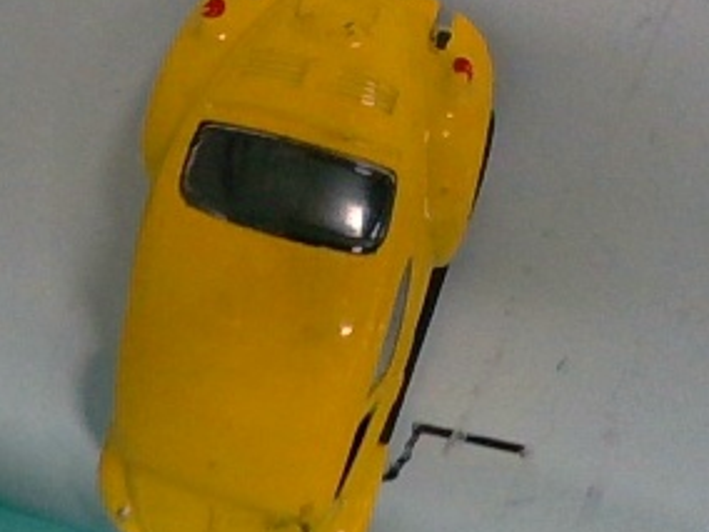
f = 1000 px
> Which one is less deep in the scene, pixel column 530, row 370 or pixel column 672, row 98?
pixel column 672, row 98
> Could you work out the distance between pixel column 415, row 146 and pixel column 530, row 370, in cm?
5.8
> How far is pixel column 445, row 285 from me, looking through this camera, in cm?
16.6
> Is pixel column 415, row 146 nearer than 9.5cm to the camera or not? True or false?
False
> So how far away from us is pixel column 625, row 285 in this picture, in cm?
16.1
